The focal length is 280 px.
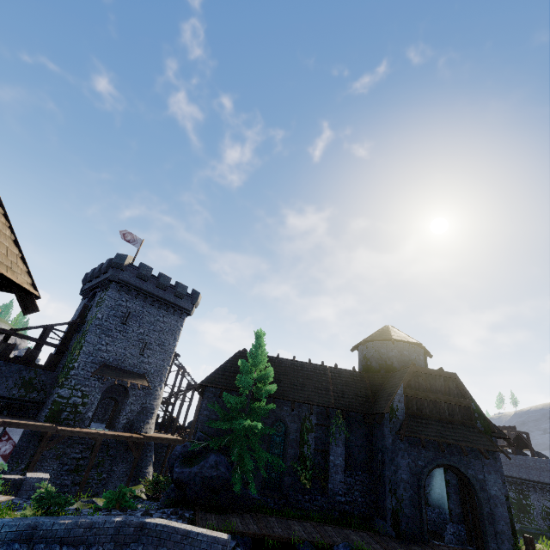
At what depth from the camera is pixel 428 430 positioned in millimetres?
16250

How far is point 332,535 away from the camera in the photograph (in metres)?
12.9

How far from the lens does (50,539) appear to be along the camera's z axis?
792 cm

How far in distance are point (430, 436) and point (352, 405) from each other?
5005 millimetres

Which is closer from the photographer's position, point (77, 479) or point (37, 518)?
point (37, 518)

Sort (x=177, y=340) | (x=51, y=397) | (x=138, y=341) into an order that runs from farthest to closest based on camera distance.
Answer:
(x=177, y=340) → (x=138, y=341) → (x=51, y=397)

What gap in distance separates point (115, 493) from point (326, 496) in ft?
39.4

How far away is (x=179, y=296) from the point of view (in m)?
35.2

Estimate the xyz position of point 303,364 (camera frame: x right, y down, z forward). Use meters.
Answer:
(2.33, 7.26, 22.23)

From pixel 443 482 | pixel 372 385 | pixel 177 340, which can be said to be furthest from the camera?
pixel 177 340

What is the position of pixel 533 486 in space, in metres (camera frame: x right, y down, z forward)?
(32.78, 26.89, 34.91)

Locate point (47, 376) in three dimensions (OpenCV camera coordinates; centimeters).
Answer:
(-2149, 963, 2600)

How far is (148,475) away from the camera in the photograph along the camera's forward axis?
2762 cm

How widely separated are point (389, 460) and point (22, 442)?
2764cm

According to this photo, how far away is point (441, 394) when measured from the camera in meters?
17.9

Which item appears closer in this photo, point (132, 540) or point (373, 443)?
point (132, 540)

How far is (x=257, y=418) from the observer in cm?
1670

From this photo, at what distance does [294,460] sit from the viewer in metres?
17.9

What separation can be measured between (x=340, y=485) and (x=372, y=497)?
2.06 meters

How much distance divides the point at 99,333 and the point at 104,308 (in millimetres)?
2511

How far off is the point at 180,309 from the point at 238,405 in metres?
22.2

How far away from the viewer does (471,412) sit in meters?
17.4

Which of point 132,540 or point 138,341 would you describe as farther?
point 138,341
